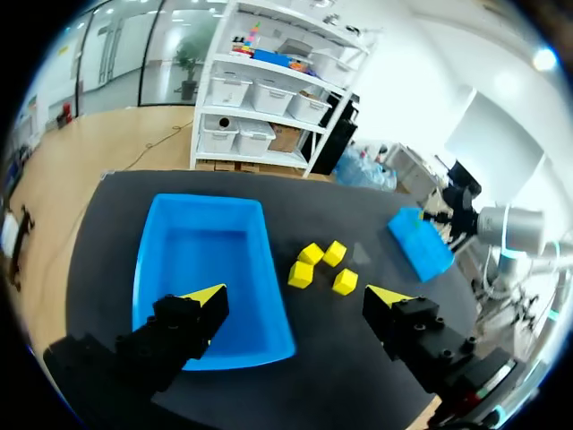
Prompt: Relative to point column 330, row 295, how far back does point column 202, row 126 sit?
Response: around 888mm

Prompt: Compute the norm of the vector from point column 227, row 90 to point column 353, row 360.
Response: around 1527mm

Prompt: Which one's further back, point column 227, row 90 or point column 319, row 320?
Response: point column 227, row 90

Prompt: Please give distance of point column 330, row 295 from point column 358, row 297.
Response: around 63mm

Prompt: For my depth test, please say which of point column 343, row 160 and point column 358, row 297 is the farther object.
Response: point column 343, row 160

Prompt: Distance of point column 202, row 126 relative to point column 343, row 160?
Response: around 1484mm

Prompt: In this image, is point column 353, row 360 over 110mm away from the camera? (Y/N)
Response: Y

